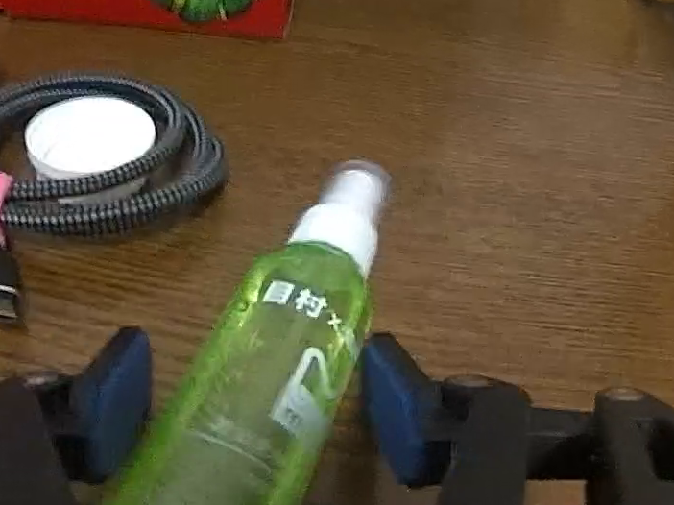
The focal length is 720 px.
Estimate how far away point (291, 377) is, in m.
0.122
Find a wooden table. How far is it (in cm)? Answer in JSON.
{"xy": [546, 236], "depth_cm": 21.7}
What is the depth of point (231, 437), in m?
0.112
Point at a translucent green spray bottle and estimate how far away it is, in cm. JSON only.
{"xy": [268, 390], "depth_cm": 11.9}
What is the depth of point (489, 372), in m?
0.172
